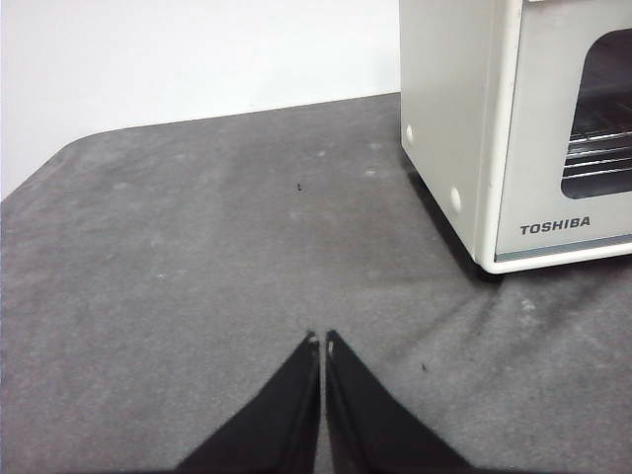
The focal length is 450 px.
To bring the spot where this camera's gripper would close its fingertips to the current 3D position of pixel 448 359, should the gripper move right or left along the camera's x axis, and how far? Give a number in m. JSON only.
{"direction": "right", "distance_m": 0.072}

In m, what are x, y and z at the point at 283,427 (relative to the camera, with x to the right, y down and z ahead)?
(-0.007, 0.032, 0.075)

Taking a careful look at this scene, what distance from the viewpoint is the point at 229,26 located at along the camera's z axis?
63.7 centimetres

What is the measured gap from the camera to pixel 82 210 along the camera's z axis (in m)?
0.49

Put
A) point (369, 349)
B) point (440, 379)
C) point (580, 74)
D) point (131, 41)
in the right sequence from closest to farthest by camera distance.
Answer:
1. point (580, 74)
2. point (440, 379)
3. point (369, 349)
4. point (131, 41)

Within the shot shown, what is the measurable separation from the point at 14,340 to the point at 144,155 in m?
0.34

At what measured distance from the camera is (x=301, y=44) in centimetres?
65.7

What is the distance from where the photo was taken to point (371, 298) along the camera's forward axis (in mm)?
311

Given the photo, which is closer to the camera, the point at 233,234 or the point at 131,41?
the point at 233,234

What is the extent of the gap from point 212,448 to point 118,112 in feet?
2.39

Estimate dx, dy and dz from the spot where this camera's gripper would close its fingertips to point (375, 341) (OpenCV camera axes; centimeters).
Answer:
(3.2, 3.7, 14.5)

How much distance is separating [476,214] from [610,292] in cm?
10.5

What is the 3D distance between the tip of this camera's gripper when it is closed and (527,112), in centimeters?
16.0

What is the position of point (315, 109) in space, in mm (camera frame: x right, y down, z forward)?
(-12, -195, 682)

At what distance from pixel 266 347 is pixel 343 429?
21.3 centimetres

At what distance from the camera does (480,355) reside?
0.852ft

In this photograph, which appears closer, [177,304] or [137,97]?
[177,304]

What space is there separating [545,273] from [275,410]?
282 mm

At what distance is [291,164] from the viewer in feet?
1.71

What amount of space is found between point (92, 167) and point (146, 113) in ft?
0.49

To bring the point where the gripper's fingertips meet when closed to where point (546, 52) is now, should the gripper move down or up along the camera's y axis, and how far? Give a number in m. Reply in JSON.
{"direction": "up", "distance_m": 0.111}

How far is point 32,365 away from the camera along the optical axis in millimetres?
298

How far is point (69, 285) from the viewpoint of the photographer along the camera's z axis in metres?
0.37

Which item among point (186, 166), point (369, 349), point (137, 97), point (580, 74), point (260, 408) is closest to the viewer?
point (260, 408)

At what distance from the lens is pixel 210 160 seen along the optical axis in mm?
565

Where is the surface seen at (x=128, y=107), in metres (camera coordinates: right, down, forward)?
(-0.298, -0.200, 0.691)
